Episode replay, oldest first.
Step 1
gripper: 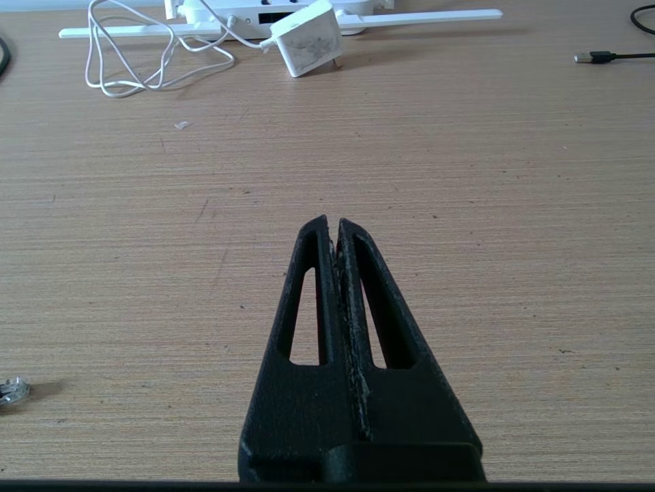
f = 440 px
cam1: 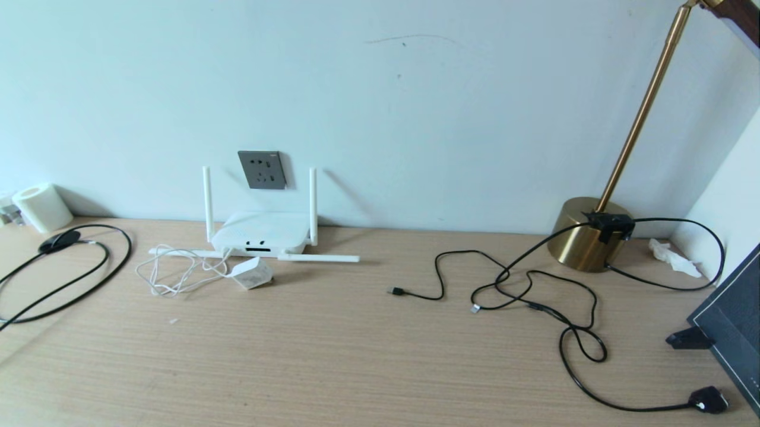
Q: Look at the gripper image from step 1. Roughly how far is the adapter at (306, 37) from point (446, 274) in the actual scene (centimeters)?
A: Straight line: 27.5 cm.
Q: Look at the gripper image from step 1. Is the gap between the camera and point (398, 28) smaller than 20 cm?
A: No
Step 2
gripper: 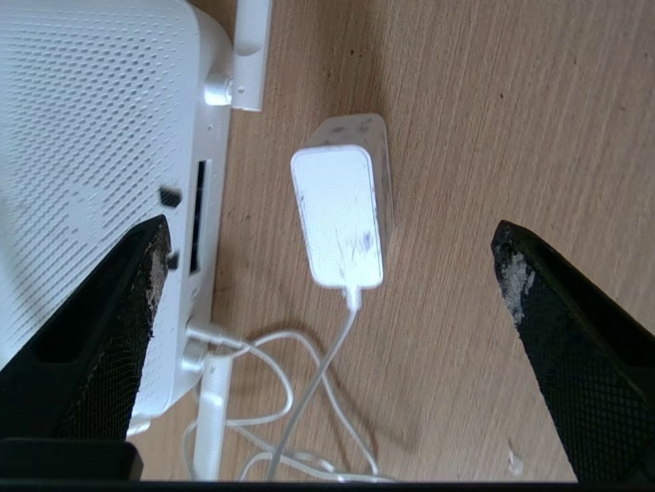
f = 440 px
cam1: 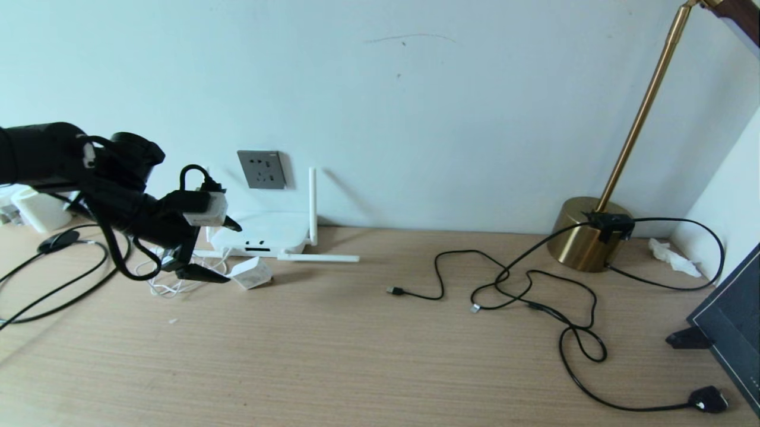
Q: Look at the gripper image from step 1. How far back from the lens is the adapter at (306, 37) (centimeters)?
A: The adapter at (306, 37) sits about 42.1 cm away.
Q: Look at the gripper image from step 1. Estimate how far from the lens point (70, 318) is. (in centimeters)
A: 23.5 cm from the camera.
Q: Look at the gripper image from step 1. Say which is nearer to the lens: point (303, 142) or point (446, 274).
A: I'd say point (446, 274).
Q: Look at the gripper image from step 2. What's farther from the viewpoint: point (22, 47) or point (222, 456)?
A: That's point (222, 456).
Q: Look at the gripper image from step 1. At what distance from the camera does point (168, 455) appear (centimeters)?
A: Approximately 19.1 cm.
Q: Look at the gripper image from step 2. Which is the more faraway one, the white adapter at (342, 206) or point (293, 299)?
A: I'd go with point (293, 299).
